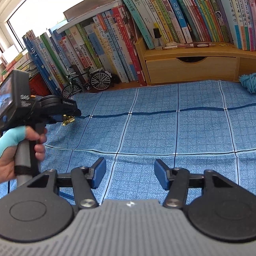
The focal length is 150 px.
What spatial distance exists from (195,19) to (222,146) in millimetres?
315

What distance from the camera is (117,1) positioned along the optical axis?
0.244 meters

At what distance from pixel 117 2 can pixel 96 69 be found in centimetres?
22.5

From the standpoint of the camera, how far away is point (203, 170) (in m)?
0.205

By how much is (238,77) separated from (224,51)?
0.079 meters

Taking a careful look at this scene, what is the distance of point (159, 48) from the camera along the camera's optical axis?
337 mm

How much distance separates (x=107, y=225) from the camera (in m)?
0.044

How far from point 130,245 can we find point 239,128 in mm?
283

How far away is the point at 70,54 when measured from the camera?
396mm

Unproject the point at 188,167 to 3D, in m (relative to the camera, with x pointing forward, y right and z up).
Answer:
(0.218, 0.097, -0.064)

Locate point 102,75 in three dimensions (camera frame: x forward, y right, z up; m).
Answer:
(0.433, -0.079, 0.163)

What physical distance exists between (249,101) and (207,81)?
122 mm

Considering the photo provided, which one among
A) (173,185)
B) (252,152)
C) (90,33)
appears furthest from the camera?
(90,33)

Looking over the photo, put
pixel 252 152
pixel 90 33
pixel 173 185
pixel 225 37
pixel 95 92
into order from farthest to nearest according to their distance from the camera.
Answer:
pixel 95 92, pixel 90 33, pixel 225 37, pixel 252 152, pixel 173 185

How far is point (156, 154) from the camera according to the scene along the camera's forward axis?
25.6cm

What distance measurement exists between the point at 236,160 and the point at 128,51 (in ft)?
1.205

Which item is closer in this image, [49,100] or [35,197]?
[35,197]

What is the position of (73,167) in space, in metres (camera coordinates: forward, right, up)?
(0.289, -0.117, -0.084)

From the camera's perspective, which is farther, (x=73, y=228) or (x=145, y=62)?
(x=145, y=62)

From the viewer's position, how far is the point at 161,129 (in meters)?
0.284

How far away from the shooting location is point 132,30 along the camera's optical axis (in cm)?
30.2

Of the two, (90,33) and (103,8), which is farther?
(90,33)

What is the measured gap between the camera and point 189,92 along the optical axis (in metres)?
0.320
